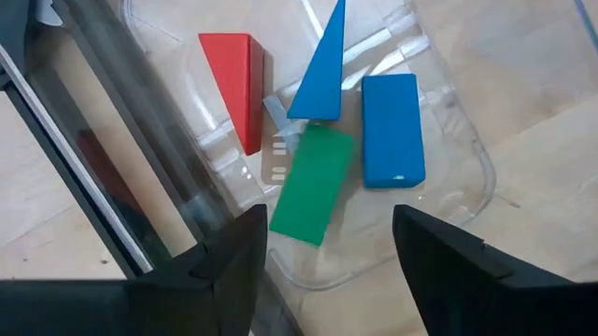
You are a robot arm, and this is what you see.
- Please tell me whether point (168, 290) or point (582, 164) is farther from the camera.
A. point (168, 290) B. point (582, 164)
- B.
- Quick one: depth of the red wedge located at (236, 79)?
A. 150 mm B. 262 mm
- A.
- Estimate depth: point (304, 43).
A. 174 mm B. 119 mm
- A.
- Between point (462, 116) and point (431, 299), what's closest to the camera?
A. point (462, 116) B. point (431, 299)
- B.
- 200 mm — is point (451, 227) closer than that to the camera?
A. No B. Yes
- B.
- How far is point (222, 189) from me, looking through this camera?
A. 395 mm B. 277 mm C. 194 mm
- C.
